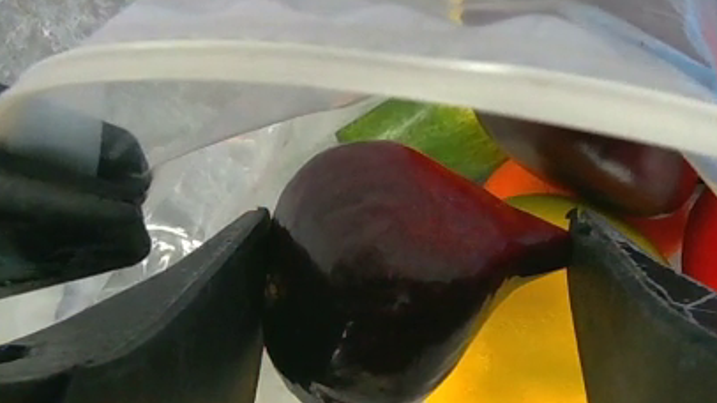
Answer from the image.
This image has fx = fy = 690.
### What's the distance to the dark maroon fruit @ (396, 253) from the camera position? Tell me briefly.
Close to 4.6 inches.

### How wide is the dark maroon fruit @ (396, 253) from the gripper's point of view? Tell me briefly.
About 1.9 inches.

